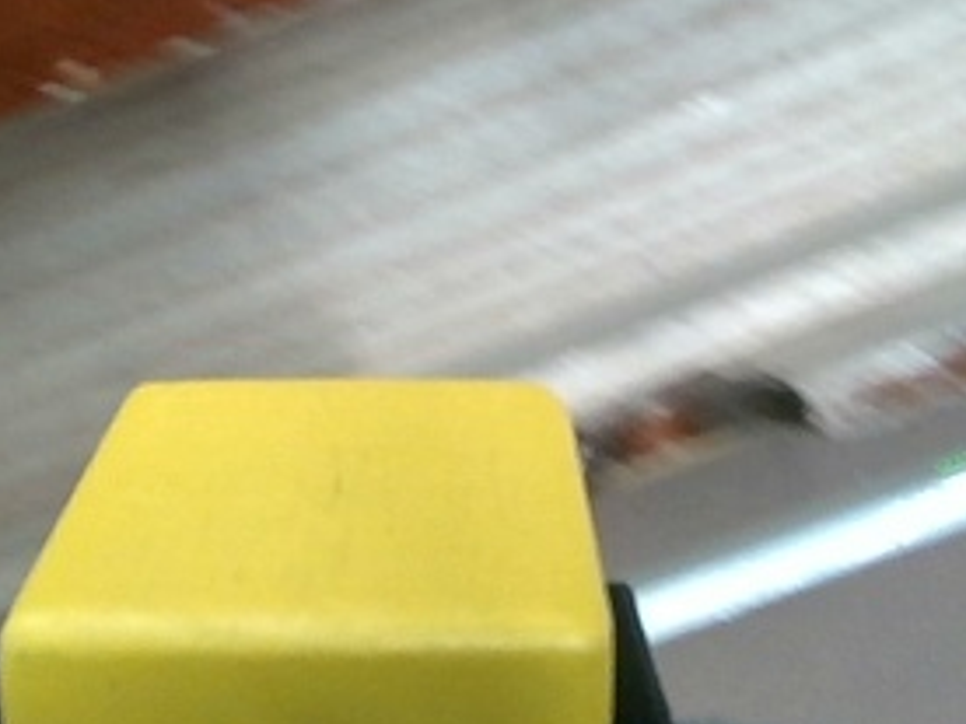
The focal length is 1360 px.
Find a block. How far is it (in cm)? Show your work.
Position in the image: (299, 669)
Edges: (1, 689), (610, 689)
Apparent size = 610 − 1 = 609 px
Physical size ≈ 5.1 cm
Distance = focal length × physical size / apparent size = 1360 × 5.1 / 609 = 11.4 cm
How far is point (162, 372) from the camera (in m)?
0.27
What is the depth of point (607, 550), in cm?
25.4
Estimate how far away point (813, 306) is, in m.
0.23
